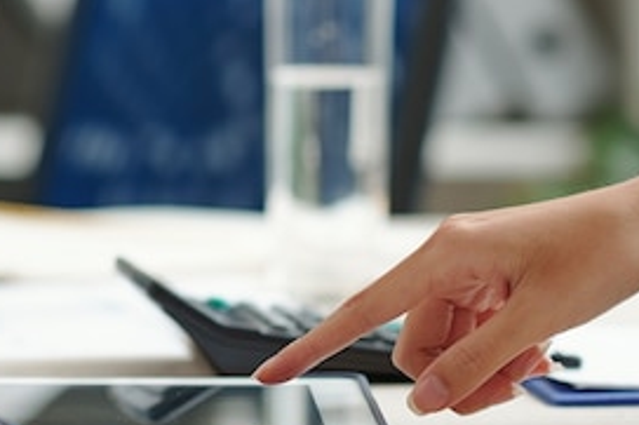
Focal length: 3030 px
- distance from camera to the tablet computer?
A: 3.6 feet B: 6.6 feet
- A: 3.6 feet
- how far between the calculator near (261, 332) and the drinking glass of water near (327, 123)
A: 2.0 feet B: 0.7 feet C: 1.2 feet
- C: 1.2 feet
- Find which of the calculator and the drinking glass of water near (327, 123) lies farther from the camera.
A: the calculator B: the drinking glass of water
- B: the drinking glass of water
